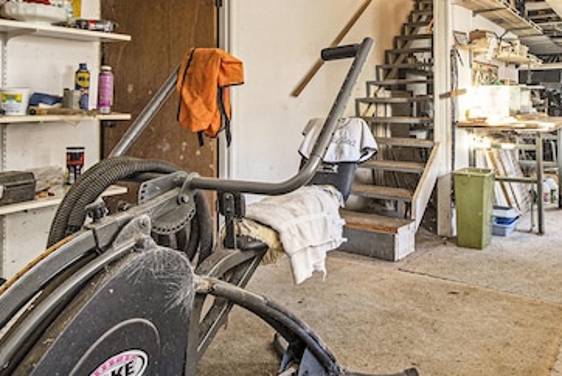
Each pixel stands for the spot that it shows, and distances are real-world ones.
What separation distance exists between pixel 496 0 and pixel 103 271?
469 cm

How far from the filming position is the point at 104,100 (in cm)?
292

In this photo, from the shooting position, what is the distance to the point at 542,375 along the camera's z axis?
211 cm

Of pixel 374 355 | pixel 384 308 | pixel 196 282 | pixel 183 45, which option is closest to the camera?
pixel 196 282

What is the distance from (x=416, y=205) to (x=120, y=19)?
8.90 feet

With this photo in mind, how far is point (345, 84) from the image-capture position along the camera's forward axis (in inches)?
67.8

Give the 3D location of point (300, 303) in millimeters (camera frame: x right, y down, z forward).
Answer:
(128, 677, 3055)

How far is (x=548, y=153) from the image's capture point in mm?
8133

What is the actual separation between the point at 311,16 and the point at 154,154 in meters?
1.95

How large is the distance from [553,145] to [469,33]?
3210 millimetres

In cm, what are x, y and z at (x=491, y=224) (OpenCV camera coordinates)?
(179, 31, 413)

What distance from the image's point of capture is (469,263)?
3.65 meters

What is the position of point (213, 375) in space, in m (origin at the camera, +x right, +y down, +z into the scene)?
(-0.28, 0.80, 2.32)

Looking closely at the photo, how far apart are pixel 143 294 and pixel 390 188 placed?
137 inches

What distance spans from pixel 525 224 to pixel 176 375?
4.20 meters

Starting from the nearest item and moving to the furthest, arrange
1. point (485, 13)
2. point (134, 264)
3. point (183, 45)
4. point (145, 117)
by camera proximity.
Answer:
point (134, 264), point (145, 117), point (183, 45), point (485, 13)

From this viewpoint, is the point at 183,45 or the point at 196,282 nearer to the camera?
the point at 196,282

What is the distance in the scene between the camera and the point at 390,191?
4330mm

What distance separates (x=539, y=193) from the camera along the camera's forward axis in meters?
4.17

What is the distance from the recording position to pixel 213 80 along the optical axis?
2.64 m

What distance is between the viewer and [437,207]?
4496mm

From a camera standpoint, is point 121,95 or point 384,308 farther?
point 121,95

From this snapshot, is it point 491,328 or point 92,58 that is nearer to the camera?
point 491,328
